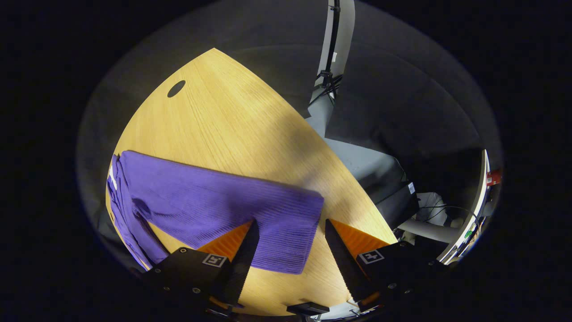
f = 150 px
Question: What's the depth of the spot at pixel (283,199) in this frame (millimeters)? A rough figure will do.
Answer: Close to 143mm.

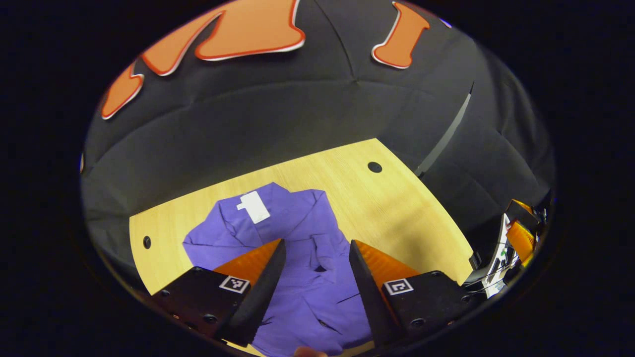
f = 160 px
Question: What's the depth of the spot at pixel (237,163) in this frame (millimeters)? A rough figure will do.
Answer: Close to 392mm.

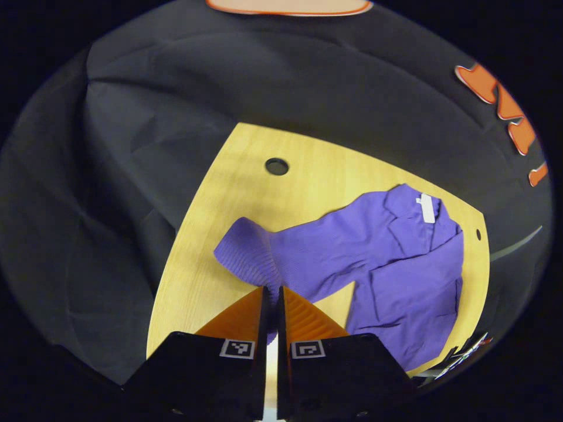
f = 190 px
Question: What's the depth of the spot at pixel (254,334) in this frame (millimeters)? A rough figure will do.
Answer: Close to 76mm.

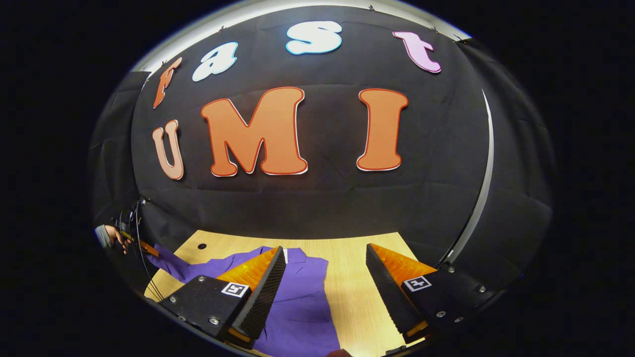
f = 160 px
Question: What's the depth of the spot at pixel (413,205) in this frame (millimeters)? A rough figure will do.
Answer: Close to 586mm.

